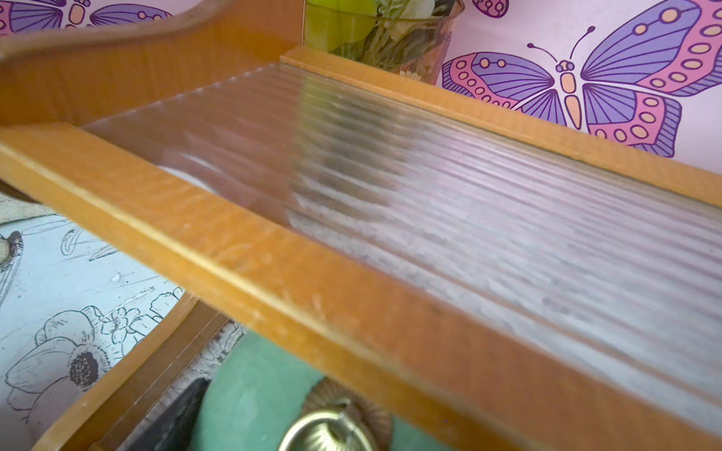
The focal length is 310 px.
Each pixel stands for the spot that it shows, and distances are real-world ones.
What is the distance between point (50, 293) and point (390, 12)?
320mm

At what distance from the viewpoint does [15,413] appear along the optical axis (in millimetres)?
167

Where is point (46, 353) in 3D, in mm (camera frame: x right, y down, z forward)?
(-208, 79, 189)

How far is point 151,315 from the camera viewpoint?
0.216 meters

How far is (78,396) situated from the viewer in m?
0.177

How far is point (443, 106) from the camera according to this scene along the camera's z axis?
7.09 inches

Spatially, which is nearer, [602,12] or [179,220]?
[179,220]

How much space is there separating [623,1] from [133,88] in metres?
0.485

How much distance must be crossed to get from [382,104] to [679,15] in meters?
0.379

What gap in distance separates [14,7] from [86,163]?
48.8 centimetres

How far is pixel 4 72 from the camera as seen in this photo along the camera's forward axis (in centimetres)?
6.6

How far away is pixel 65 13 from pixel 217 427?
0.543m

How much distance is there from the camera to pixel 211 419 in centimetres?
6.8

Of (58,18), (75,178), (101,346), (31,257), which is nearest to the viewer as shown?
(75,178)

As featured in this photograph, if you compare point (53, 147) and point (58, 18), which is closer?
point (53, 147)

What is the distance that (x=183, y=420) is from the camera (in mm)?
77

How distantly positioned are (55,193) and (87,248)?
0.797 feet

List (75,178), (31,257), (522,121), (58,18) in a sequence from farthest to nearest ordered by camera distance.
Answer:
(58,18) → (31,257) → (522,121) → (75,178)

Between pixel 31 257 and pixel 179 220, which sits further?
pixel 31 257

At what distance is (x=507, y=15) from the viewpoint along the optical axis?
429mm

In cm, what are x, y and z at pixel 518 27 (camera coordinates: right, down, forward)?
(21.2, -25.0, 42.6)

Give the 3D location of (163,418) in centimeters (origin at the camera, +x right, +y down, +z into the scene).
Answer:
(-4.9, 4.5, 7.4)

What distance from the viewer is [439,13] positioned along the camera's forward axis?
256 mm
